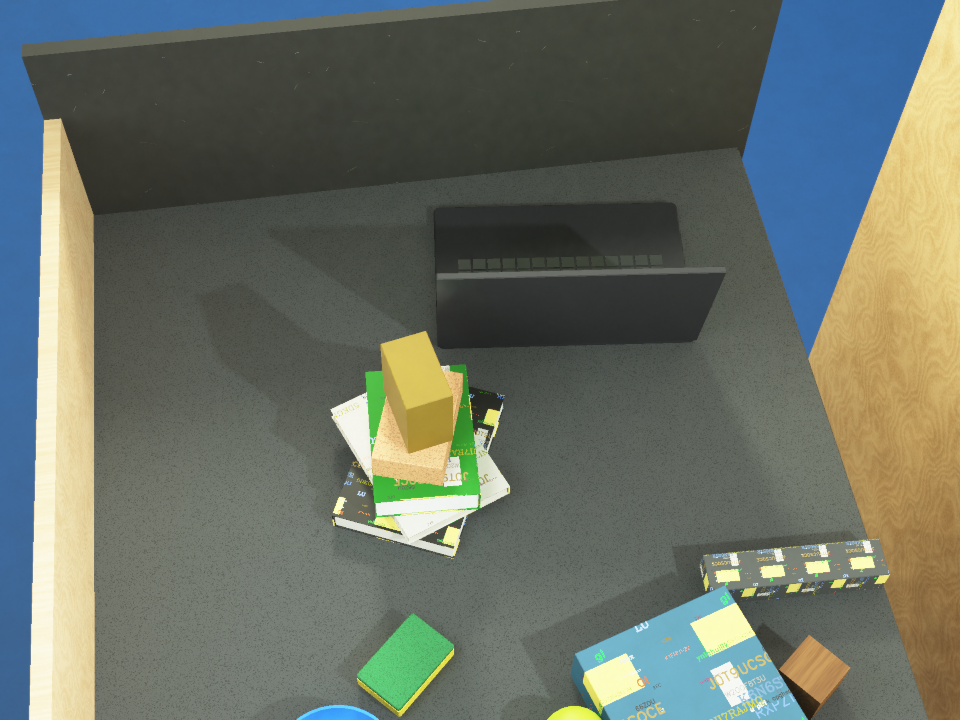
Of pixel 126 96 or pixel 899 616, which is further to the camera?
pixel 899 616

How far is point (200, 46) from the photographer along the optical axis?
1.636 m

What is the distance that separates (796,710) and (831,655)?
7.9cm

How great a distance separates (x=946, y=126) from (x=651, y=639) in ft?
2.671

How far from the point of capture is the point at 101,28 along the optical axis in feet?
10.266

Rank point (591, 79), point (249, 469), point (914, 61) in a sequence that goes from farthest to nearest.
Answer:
point (914, 61)
point (591, 79)
point (249, 469)

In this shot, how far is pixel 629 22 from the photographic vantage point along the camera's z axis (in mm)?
1708

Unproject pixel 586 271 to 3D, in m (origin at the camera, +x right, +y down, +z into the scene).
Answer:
(0.118, -0.098, 1.559)

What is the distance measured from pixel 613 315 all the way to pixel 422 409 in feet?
1.039

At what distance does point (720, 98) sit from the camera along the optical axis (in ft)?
6.059

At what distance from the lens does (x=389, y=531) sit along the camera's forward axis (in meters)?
1.578

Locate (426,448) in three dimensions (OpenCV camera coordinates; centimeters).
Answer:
(-5.8, 9.7, 153.1)

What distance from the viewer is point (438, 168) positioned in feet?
6.162

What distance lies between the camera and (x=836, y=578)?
154.1 centimetres

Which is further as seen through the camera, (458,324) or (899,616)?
(899,616)

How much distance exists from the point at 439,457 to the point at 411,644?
0.664ft

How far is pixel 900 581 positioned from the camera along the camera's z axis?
2171mm
